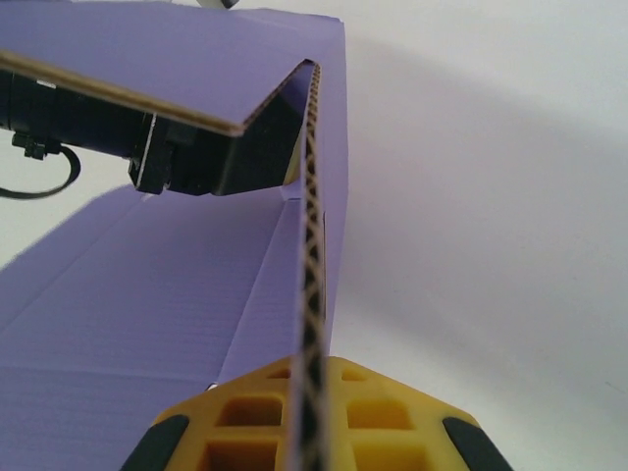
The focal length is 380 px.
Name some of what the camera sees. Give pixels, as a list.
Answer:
- box [129, 295]

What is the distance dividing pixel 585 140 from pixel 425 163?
0.321 ft

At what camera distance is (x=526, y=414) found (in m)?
0.19

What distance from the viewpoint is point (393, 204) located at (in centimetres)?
25.8

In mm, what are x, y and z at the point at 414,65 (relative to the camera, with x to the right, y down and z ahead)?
(78, -134, 302)

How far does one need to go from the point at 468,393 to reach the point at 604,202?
0.14 m

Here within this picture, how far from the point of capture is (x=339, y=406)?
6.8 centimetres

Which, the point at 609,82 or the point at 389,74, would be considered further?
the point at 389,74

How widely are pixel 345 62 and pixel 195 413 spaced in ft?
1.03

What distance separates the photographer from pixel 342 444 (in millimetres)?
58

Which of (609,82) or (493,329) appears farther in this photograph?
(609,82)

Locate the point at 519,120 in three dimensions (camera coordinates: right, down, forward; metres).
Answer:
(0.137, -0.077, 0.257)

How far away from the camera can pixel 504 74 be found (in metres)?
0.28

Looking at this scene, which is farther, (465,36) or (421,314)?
(465,36)

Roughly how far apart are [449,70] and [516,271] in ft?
0.54

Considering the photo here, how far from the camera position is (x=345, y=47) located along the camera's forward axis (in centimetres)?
33.0

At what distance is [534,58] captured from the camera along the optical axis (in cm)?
27.3

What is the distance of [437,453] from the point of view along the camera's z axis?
0.06 m
